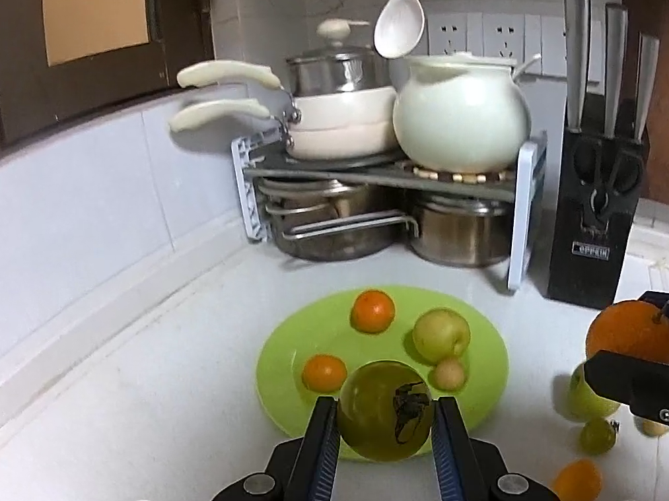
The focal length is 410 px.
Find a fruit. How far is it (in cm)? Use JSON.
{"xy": [384, 403], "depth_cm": 10.7}
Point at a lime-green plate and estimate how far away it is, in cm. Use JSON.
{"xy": [321, 329], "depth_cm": 40.4}
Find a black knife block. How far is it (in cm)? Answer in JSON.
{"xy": [604, 171], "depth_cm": 33.0}
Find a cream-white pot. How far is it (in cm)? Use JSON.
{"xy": [461, 114], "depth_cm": 36.4}
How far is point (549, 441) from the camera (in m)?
0.28
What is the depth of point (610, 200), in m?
0.35
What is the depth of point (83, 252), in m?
0.38
